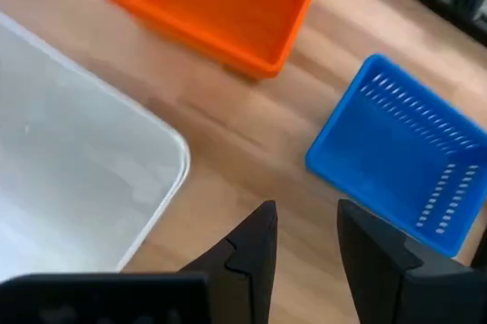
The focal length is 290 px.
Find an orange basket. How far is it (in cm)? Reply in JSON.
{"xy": [241, 30], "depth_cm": 29.1}
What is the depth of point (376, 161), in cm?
30.3
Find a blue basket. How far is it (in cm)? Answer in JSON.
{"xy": [399, 151], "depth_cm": 30.7}
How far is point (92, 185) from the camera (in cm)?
25.9
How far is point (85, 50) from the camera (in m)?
0.266
